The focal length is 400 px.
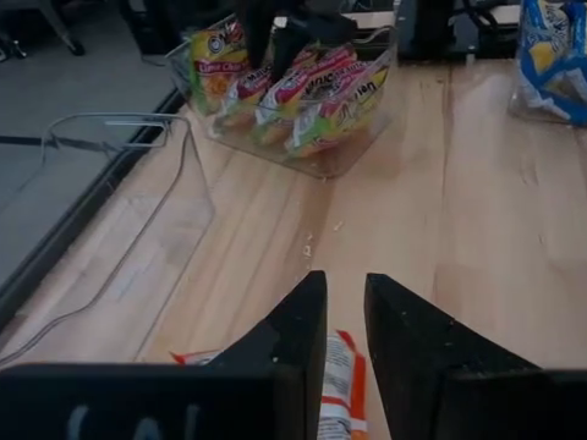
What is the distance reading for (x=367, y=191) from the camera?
1.384 ft

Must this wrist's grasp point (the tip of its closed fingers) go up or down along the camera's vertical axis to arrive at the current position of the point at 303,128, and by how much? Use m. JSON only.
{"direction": "up", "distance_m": 0.117}

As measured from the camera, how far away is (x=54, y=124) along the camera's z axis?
8.124 feet

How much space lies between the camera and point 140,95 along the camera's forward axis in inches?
101.57

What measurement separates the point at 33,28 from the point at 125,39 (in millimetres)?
761

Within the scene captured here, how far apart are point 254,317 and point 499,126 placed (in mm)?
357

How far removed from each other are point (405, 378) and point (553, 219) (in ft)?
1.18

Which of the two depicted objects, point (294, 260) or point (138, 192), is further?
point (138, 192)

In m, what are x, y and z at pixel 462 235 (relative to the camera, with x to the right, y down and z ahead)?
(0.158, 0.014, 0.360)

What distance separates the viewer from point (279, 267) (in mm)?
375

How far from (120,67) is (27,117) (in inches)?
27.95

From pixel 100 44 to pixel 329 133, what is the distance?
3580 mm

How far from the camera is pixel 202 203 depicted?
45.3 cm

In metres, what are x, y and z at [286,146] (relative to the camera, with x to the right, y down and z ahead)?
(-0.007, -0.084, 0.454)

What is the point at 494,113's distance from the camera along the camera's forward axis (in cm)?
47.5

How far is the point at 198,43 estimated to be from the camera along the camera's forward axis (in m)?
0.46

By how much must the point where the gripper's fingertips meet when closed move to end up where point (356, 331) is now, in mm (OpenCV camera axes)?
(35, 70, 207)

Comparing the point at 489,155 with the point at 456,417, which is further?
the point at 489,155

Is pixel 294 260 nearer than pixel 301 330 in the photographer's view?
No

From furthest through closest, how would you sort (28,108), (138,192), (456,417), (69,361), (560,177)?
(28,108) → (138,192) → (560,177) → (69,361) → (456,417)

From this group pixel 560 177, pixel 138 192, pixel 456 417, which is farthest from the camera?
pixel 138 192

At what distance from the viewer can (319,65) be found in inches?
16.77

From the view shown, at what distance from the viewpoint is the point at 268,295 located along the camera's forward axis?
356mm

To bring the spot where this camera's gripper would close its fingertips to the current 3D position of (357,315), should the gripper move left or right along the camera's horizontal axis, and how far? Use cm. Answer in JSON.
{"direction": "right", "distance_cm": 3.8}

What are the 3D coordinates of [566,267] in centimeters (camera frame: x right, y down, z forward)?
(23.0, 4.0, 31.9)

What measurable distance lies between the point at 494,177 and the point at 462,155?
0.152 ft

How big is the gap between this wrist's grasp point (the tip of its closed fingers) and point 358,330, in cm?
22.2
